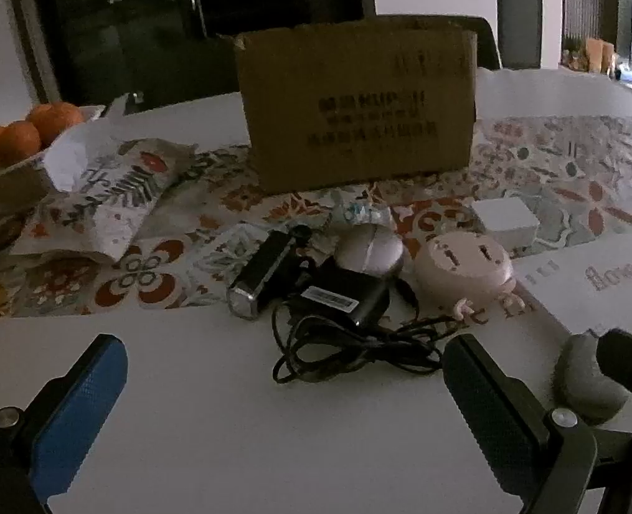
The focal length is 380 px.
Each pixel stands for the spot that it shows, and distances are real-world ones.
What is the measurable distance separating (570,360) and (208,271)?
274 millimetres

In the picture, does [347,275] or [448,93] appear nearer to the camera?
[347,275]

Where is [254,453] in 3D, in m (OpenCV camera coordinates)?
(-0.032, 0.109, 0.190)

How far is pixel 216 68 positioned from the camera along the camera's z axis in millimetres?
790

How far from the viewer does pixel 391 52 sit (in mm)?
296

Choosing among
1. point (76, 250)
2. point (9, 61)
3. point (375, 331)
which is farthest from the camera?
point (9, 61)

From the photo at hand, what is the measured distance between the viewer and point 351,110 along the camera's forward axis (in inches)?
12.93

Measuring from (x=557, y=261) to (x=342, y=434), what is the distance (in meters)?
0.203

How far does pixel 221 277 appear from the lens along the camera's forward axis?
0.302 metres

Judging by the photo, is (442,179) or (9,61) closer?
(442,179)

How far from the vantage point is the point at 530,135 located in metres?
0.457

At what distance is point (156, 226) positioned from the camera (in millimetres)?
368

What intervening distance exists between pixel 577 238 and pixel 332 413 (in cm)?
26.7

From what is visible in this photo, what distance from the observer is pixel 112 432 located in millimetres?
199

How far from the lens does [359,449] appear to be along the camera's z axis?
0.188m

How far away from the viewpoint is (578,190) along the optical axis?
35.0 cm

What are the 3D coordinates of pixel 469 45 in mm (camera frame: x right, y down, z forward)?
(147, -192, 297)

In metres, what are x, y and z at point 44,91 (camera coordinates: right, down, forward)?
(-1.240, -0.743, 1.311)

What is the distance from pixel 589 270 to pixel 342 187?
25.3cm

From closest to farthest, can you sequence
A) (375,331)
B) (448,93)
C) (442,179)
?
(375,331)
(448,93)
(442,179)

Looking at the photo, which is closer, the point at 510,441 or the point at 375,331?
the point at 510,441

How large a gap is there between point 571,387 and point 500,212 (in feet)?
0.546

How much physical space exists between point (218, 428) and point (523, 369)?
18.9 cm
